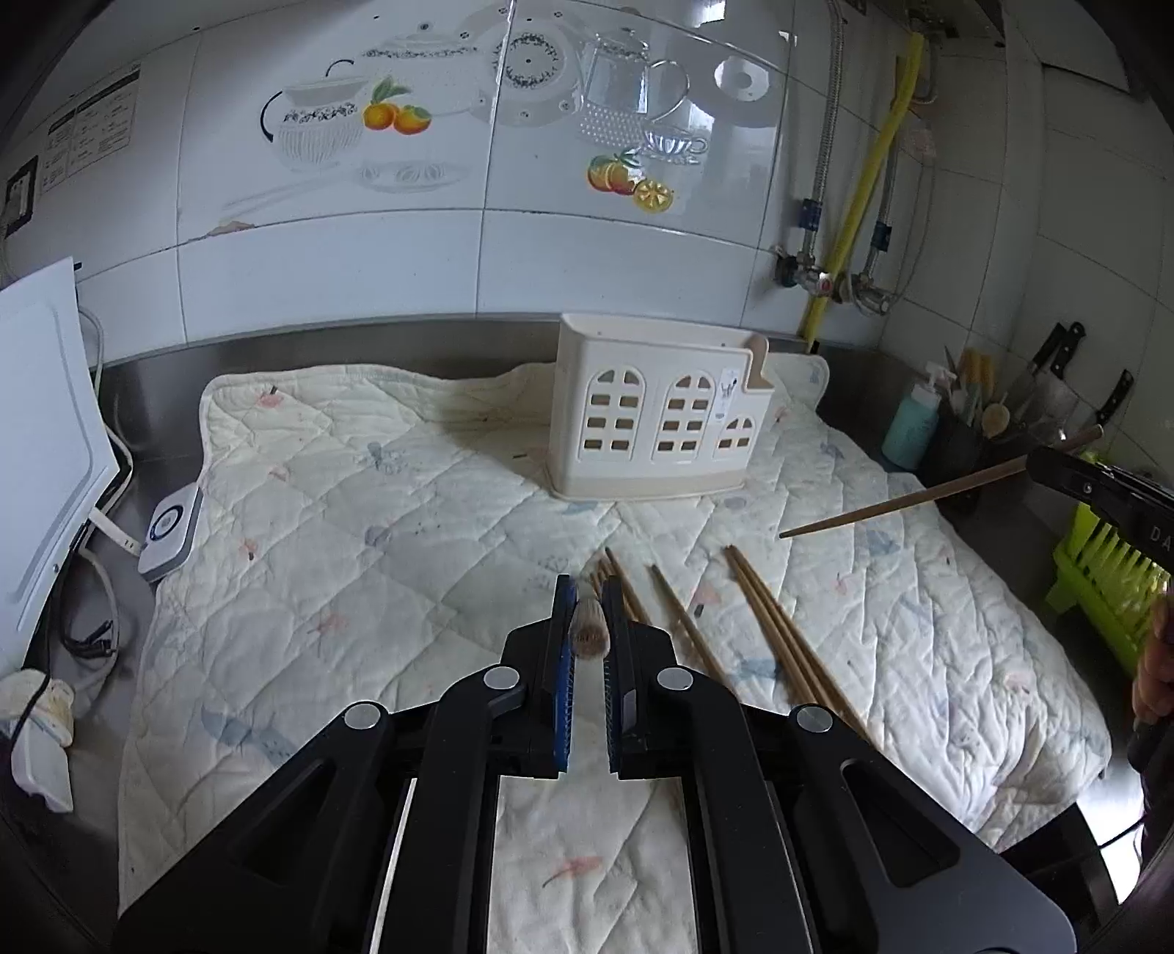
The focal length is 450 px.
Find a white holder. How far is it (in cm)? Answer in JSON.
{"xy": [658, 409], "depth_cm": 34.9}
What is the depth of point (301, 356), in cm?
36.6
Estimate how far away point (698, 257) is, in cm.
47.4
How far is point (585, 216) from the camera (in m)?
0.410
